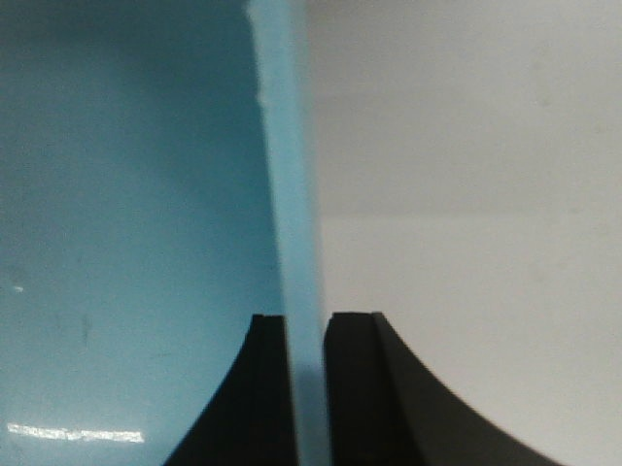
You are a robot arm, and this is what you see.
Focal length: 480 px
Let me check the distance from the surface at 34,31 to the surface at 125,423. I need it in millimetres. Tell me briefly. Best guess: 156 mm.
From this vantage point, how far off is the surface at 460,292 in millimetres? Answer in a sentence. The depth is 235 mm.
Guess how far the surface at 512,380 is from the lens. I need it in millimetres. Tell me briefly. Looks like 242 mm.
Report the depth value at the surface at 141,38. I need it in millimetres. Tell me briefly. 180 mm or so.
How far away does the surface at 34,31 sit from the point where this was shot in millimetres? Tell me briefly. Close to 176 mm.
Distance of the surface at 141,38 relative to the surface at 512,380 in millimetres? Tell me briefly. approx 229 mm
